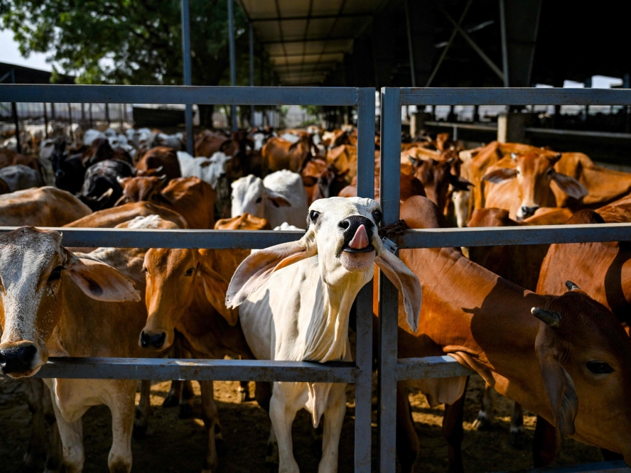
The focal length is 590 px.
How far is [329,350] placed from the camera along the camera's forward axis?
9.13ft

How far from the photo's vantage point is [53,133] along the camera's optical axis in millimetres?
28457

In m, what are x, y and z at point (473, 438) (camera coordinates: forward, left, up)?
(4.54, -1.20, -1.54)

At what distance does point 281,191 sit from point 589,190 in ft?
13.4

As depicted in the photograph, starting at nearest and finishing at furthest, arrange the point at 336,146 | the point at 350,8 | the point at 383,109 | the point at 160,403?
the point at 383,109, the point at 160,403, the point at 336,146, the point at 350,8

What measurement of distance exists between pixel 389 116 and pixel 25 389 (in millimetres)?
3242

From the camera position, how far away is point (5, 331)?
8.26 feet

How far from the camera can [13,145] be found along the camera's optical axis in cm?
2368

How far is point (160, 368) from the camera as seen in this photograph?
2.66 m

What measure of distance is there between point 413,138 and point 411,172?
934 centimetres

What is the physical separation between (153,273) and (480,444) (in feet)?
8.88

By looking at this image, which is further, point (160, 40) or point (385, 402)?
point (160, 40)

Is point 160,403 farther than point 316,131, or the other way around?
point 316,131

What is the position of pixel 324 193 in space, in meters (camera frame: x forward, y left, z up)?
(9.02, -0.13, 0.65)

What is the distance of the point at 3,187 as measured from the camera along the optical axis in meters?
7.38

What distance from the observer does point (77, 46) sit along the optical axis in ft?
89.3

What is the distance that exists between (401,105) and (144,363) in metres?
1.61

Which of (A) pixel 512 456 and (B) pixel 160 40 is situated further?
(B) pixel 160 40

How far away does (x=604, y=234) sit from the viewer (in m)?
2.70

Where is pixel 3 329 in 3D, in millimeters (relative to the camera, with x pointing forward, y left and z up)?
(2646, 1394, -414)

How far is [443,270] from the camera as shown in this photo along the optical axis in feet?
10.7

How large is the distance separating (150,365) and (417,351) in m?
1.41

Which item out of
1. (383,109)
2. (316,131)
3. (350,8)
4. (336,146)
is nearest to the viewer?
(383,109)
